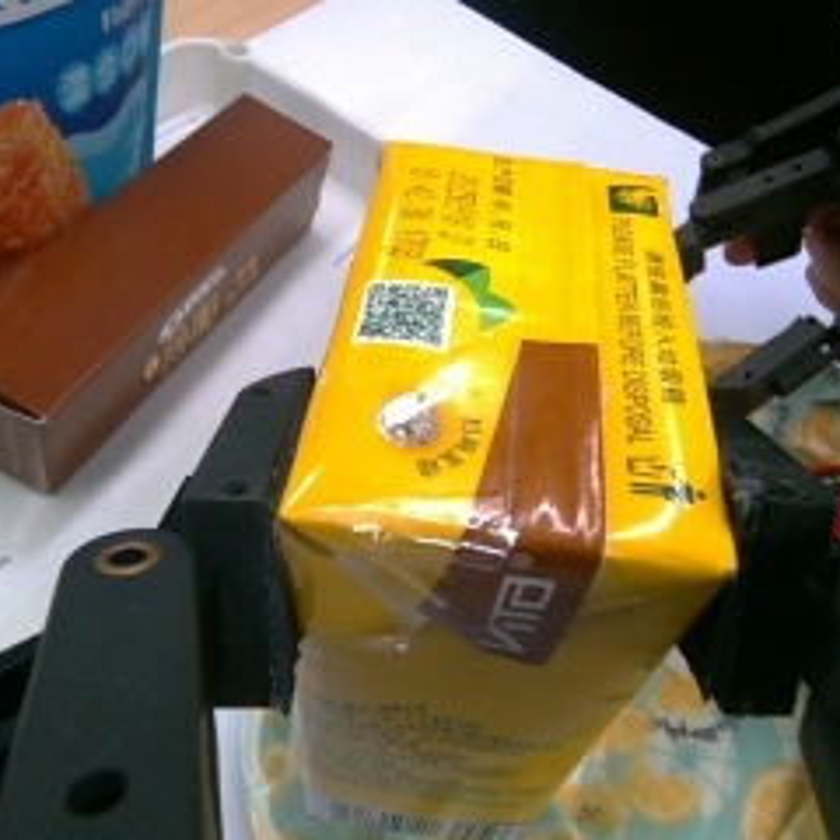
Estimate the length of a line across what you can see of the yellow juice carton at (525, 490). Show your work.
Physical size ≈ 4.3 cm
Edges: (285, 490), (719, 490)
Apparent size = 719 − 285 = 434 px
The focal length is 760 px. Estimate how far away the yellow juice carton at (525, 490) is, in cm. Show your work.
Distance = focal length × physical size ÷ apparent size = 760 × 4.3 ÷ 434 = 7.5 cm
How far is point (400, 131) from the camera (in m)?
0.456
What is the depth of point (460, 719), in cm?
9.6
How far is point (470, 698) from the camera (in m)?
0.092
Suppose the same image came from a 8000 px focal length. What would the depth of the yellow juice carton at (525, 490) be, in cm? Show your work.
Distance = focal length × physical size ÷ apparent size = 8000 × 4.3 ÷ 434 = 79.3 cm
